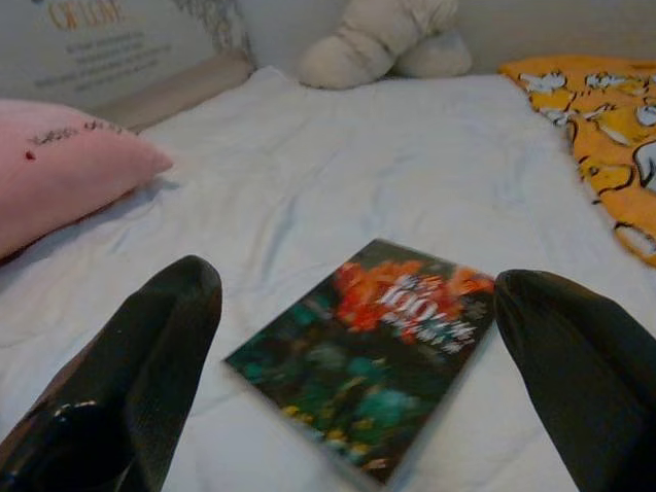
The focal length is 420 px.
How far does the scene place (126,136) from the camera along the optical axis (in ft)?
1.73

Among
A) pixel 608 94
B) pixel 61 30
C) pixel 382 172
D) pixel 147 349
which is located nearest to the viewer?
pixel 147 349

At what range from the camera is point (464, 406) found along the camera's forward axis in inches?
10.68

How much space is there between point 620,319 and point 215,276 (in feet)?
0.27

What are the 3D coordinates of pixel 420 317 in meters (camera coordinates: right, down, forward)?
(0.071, 0.055, 0.325)

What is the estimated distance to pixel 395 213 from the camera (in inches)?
19.49

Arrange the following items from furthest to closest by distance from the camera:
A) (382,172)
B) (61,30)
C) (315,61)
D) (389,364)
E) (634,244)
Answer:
(315,61), (61,30), (382,172), (634,244), (389,364)

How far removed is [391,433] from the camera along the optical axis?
0.25 metres

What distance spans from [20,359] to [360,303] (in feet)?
0.89

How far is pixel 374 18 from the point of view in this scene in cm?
100.4

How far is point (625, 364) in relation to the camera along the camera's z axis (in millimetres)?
63

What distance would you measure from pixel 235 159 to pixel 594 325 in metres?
0.66

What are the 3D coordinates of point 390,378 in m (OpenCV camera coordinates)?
(0.042, 0.089, 0.283)

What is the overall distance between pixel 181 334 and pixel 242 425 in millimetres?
223

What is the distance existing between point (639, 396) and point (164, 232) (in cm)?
48.9

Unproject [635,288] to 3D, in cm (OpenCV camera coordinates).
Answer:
(25.8, 3.6, 35.3)

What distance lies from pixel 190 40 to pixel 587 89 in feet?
2.98

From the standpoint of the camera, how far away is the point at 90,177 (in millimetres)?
476

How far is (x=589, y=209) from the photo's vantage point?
469 millimetres

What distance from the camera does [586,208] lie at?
0.47 meters

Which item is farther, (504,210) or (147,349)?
(504,210)

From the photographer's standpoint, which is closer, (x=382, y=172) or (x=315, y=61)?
(x=382, y=172)

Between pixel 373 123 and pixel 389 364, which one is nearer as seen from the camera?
pixel 389 364
